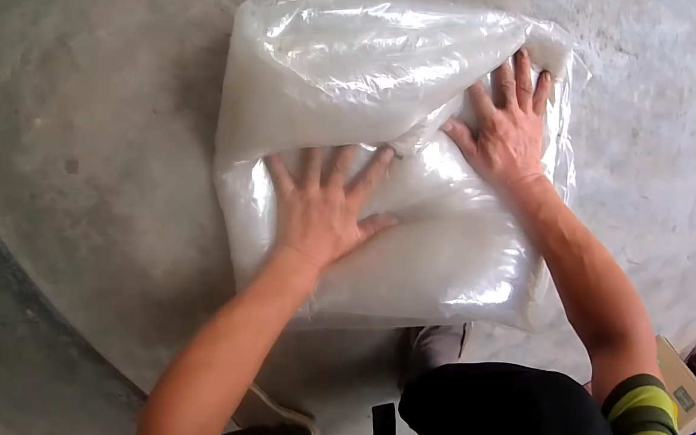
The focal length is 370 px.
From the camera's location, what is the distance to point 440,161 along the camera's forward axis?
1.362ft

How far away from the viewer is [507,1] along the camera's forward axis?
1.185 feet

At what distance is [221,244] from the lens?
0.474 meters

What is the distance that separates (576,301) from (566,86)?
11.10 inches

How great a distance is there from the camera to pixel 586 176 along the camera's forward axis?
0.488 metres

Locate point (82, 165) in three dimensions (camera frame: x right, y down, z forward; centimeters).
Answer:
(-36.2, -7.5, 40.0)

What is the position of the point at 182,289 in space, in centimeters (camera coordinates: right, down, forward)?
(-24.6, 10.3, 49.8)

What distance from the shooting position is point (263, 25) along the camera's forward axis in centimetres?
28.7

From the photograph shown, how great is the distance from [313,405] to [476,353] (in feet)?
1.122

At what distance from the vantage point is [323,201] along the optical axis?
0.422m

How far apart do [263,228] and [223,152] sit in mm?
108

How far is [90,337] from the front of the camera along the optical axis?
0.524 metres

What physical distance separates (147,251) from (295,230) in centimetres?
22.9

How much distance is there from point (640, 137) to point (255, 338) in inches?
25.41

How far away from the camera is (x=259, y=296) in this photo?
14.74 inches

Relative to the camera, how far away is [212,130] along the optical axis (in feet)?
1.326

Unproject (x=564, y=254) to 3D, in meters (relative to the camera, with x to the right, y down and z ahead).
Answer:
(0.240, 0.039, 0.357)
